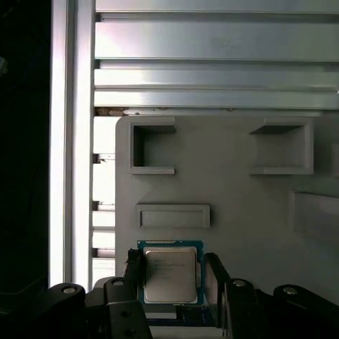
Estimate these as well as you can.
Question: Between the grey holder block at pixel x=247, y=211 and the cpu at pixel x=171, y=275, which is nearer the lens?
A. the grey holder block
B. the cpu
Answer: B.

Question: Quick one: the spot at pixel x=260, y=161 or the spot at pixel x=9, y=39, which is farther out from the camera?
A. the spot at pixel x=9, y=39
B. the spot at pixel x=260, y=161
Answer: A.

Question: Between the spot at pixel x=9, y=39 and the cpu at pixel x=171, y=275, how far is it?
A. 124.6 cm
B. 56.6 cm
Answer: A.

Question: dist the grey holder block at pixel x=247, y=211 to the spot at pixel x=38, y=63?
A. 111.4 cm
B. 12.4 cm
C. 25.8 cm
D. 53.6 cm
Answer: A.

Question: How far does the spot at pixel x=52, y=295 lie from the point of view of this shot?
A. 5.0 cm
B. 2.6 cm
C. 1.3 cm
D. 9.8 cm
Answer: D.

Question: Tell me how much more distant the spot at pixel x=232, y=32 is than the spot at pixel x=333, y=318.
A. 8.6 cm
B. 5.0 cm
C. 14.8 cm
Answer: C.

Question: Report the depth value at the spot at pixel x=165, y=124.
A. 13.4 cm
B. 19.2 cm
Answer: B.

